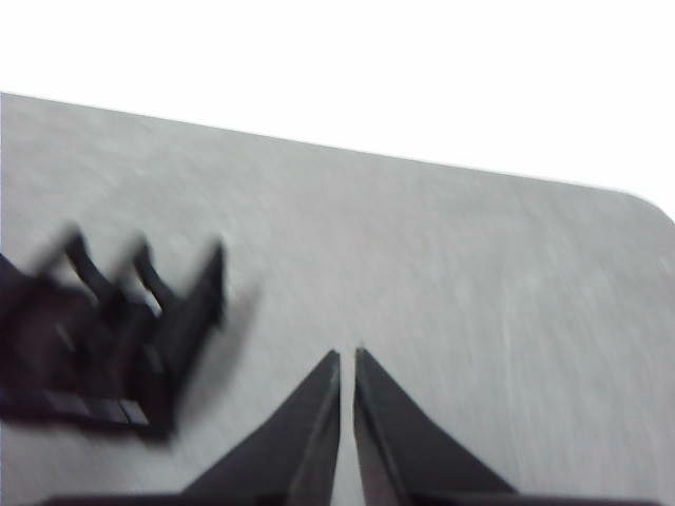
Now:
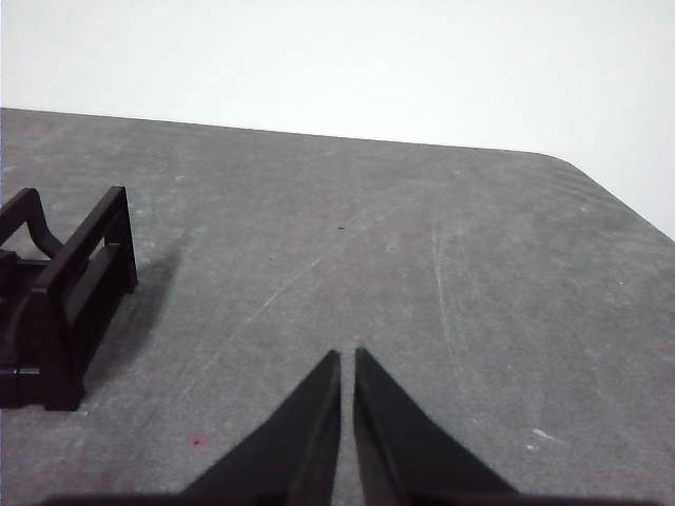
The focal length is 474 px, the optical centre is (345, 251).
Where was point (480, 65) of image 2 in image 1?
[571, 100]
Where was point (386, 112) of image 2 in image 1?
[467, 140]
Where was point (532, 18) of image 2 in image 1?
[631, 56]
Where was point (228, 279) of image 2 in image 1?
[304, 318]
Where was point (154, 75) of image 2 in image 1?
[248, 95]
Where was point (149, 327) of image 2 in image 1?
[235, 362]
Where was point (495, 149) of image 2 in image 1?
[578, 183]
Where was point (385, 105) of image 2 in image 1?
[467, 134]
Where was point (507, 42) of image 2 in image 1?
[603, 79]
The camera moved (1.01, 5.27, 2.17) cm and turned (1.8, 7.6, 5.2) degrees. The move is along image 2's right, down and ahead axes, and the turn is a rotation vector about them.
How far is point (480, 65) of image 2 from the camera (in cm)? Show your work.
Same point in image 1: (571, 100)
Lens distortion: small
Without the rotation = (571, 100) rotated by (-1.8, -7.6, -5.2) degrees = (484, 107)
Parallax in y = 107 - 65 = 42 px
Pixels from centre = 107 - 251 = -144 px
Depth = (focal length * move down - pixels from centre * move ahead) / parallax = (474 * 5.27 - (-144) * 2.17) / 42 = (2497.98 - (-312.48)) / 42 = 2810.46 / 42 = 66.9 cm
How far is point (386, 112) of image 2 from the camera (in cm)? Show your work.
Same point in image 1: (467, 140)
Lens distortion: small
Without the rotation = (467, 140) rotated by (-1.8, -7.6, -5.2) degrees = (392, 151)
Parallax in y = 151 - 112 = 39 px
Pixels from centre = 151 - 251 = -100 px
Depth = (focal length * move down - pixels from centre * move ahead) / parallax = (474 * 5.27 - (-100) * 2.17) / 39 = (2497.98 - (-217)) / 39 = 2714.98 / 39 = 69.6 cm
